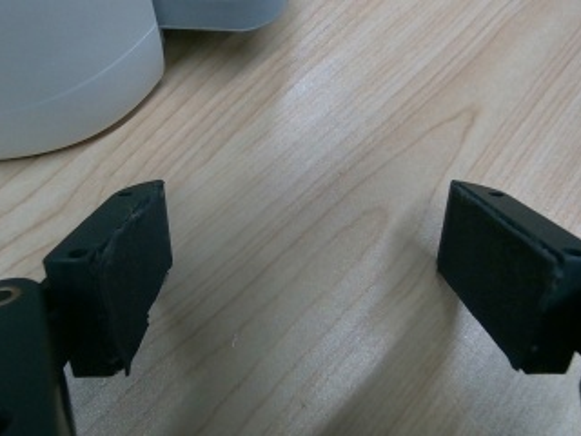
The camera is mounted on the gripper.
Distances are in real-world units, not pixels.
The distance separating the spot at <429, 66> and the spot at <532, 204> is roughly 2.3 inches.
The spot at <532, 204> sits 4.5 inches from the camera.
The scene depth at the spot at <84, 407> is 3.5 inches.
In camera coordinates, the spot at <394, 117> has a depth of 5.0 inches.
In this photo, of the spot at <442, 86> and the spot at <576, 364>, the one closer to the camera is the spot at <576, 364>.
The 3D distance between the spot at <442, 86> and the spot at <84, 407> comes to 5.5 inches.
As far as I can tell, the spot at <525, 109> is 5.1 inches from the camera.
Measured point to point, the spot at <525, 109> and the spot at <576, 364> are 3.2 inches apart.
